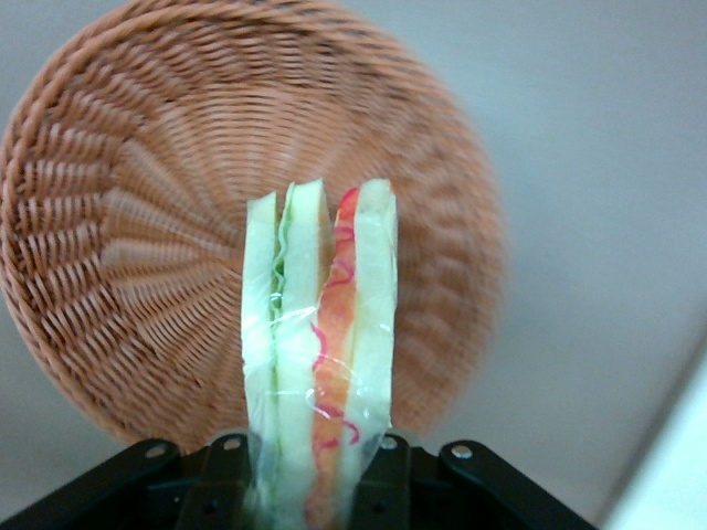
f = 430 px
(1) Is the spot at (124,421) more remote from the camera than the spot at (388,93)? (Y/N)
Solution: Y.
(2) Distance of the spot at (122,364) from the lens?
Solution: 0.293 m.
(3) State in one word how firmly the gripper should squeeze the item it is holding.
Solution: Gently
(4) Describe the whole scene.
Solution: A black gripper holds a sandwich in clear wrapping, with white bread and green and orange-red fillings. Behind it, a round woven basket rests on a plain grey surface.
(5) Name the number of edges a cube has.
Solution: 12 edges
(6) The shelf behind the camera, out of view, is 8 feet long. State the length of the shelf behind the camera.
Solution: 8 feet
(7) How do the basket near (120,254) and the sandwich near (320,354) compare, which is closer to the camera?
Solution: The sandwich.
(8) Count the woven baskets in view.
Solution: One basket
